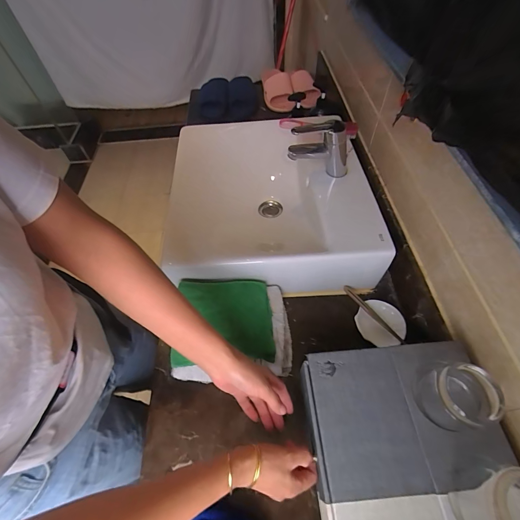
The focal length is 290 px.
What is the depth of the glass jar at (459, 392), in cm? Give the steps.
Edge pixels: (413, 395), (503, 395)
Physical size ≈ 11.1 cm
Size in pixels = 503 − 413 = 90 px
Depth = focal length × physical size / size in pixels = 290 × 11.1 / 90 = 35.8 cm
